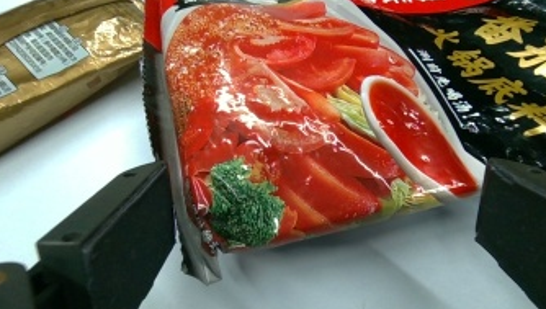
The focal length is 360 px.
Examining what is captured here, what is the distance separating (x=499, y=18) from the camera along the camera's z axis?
156mm

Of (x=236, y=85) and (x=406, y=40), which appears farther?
(x=406, y=40)

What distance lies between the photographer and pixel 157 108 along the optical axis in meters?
0.132

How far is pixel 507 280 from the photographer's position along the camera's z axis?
4.61 inches

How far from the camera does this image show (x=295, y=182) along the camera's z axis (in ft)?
0.342

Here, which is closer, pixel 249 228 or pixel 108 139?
pixel 249 228

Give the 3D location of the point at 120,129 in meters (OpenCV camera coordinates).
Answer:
(-0.070, -0.011, 0.166)

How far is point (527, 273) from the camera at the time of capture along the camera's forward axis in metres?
0.070

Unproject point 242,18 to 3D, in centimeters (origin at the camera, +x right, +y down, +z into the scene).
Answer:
(-1.2, -5.3, 13.9)

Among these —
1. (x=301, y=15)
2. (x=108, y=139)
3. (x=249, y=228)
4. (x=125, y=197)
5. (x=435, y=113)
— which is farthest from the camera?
(x=108, y=139)

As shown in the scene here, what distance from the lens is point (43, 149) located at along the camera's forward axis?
162 millimetres

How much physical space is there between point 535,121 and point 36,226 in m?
0.187

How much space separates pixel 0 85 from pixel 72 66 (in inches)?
1.09

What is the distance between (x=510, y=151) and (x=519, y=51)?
56 millimetres

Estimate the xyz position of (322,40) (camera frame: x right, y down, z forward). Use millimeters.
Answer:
(19, -43, 133)

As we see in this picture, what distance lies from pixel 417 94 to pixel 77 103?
0.488ft

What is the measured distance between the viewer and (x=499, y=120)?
4.78 inches

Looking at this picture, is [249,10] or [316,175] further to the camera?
[249,10]

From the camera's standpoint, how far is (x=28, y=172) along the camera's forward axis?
0.507 ft

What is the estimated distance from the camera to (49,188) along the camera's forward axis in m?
0.149

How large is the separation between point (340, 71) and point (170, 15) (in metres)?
0.075

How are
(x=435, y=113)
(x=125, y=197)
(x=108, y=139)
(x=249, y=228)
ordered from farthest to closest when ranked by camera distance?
1. (x=108, y=139)
2. (x=435, y=113)
3. (x=249, y=228)
4. (x=125, y=197)

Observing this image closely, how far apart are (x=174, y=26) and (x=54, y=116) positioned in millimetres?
70
